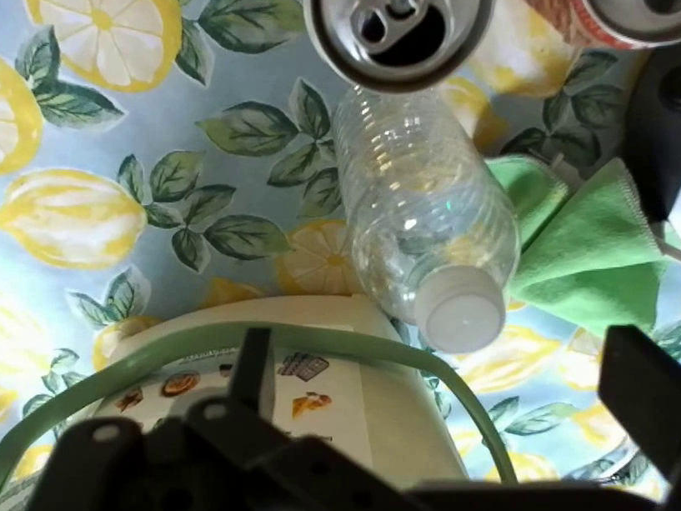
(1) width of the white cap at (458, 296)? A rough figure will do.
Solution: roughly 1 inch
